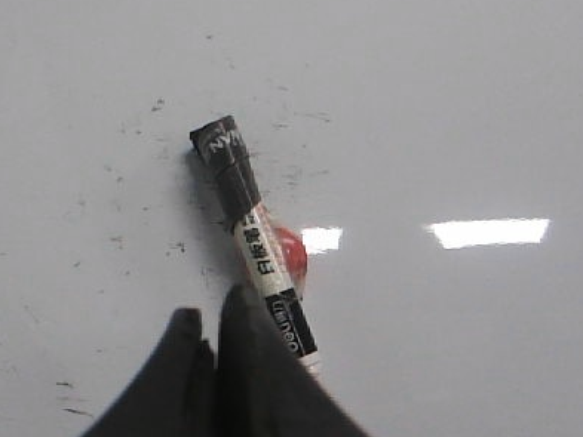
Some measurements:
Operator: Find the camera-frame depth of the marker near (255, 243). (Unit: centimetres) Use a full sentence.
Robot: From where the picture was taken, the marker near (255, 243) is about 30.9 centimetres away.
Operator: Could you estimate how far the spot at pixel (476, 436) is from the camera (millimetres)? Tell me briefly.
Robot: The spot at pixel (476, 436) sits 332 millimetres from the camera.
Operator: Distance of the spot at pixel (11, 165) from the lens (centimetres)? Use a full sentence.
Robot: Seen from the camera, the spot at pixel (11, 165) lies at a depth of 33.7 centimetres.
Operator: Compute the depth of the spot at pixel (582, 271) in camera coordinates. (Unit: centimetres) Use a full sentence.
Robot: The spot at pixel (582, 271) has a depth from the camera of 34.1 centimetres.
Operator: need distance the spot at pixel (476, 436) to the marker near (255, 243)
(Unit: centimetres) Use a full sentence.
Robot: The vector from the spot at pixel (476, 436) to the marker near (255, 243) has a length of 12.9 centimetres.
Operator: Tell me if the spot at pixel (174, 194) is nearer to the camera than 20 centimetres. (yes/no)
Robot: no
